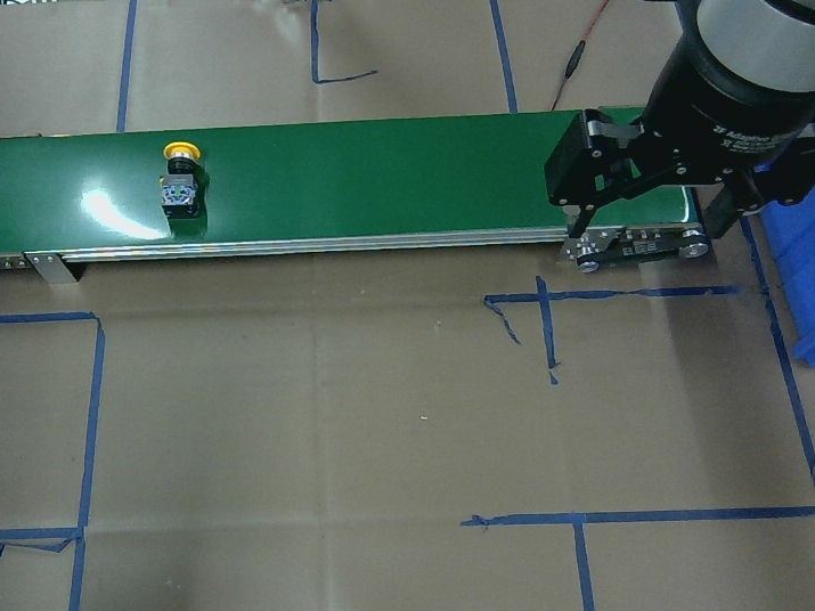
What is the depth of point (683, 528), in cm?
76.8
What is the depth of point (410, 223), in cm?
84.0
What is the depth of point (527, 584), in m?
0.75
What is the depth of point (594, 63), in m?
1.00
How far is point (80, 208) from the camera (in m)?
0.87
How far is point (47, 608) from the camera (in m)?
0.77
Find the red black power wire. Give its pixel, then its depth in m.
(575, 59), 1.001 m
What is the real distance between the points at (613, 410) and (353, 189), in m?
0.36
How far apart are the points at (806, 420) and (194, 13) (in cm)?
88.0
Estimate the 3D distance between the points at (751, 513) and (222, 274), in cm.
59.3
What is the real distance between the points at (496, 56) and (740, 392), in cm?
49.7
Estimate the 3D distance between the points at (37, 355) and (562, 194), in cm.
61.1
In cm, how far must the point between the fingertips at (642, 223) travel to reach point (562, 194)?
8.8
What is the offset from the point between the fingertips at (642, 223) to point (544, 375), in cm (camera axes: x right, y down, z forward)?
2.6, 12.3, 30.2
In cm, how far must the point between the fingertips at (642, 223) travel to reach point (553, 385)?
33.1
